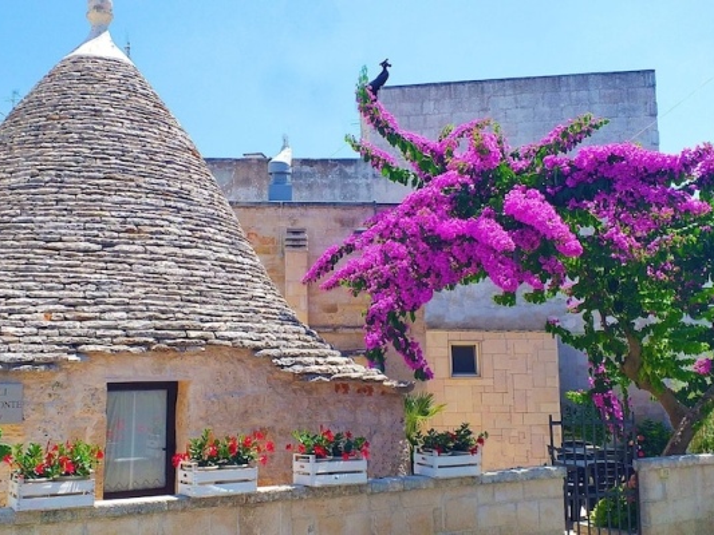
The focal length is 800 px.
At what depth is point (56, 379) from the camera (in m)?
8.56

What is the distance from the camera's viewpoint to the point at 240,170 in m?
18.5

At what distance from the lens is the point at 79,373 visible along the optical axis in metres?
8.69

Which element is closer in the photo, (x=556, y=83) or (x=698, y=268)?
(x=698, y=268)

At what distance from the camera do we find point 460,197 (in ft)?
31.9

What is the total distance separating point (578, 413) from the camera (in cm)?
1600

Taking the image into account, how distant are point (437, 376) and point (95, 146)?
7.87 meters

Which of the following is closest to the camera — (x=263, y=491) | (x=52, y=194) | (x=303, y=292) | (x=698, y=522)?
(x=263, y=491)

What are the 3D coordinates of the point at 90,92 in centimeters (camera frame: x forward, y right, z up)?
(1206, -403, 264)

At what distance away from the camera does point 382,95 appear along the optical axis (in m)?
20.9

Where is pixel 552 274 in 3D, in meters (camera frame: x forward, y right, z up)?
(9.54, 2.33, -0.09)

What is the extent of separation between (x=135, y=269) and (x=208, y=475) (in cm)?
427

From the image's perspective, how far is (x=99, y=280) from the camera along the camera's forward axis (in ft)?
31.5

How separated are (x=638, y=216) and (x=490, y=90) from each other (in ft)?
36.3

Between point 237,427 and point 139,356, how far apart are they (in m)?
1.45

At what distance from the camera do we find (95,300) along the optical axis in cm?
931

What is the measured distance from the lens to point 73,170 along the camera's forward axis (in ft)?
35.6

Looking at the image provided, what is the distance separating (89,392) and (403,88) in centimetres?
1403

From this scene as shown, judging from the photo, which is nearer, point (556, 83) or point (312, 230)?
point (312, 230)

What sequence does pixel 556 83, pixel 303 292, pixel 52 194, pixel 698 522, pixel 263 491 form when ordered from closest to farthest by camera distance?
pixel 263 491 → pixel 698 522 → pixel 52 194 → pixel 303 292 → pixel 556 83

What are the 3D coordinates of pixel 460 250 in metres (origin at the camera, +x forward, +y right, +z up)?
(9.30, 1.20, 0.19)

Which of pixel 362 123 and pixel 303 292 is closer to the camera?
pixel 303 292

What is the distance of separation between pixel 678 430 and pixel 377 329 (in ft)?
13.5
